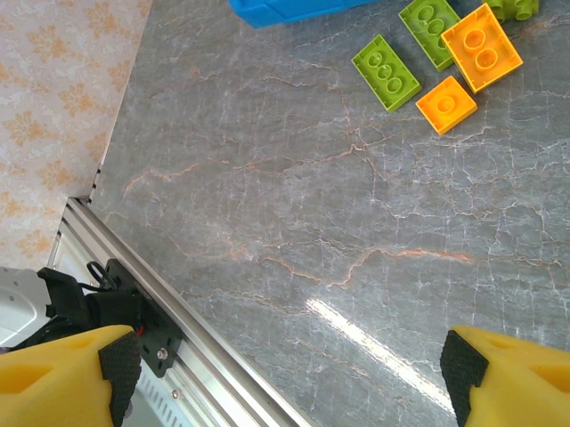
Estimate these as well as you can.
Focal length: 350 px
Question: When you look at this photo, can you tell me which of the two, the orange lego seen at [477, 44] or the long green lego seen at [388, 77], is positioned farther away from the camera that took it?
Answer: the long green lego

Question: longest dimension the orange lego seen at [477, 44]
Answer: 48 mm

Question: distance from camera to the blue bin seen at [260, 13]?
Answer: 342 mm

